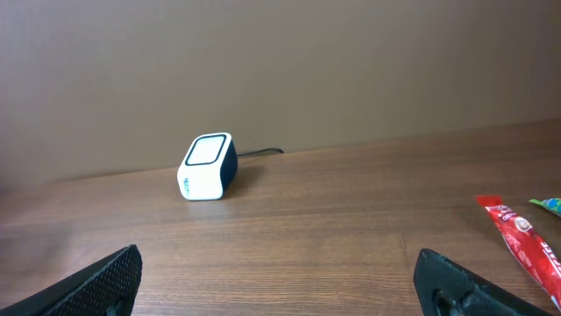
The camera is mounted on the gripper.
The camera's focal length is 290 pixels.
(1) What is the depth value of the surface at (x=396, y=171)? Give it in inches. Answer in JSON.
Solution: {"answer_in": 19}
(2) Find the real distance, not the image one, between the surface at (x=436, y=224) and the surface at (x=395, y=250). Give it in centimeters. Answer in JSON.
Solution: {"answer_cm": 7}
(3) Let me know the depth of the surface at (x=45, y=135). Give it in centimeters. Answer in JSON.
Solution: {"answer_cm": 73}
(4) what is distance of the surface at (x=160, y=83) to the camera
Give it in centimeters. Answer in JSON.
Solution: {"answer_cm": 62}
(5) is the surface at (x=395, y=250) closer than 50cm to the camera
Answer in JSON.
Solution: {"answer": true}
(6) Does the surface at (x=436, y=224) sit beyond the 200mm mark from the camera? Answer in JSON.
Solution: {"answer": true}
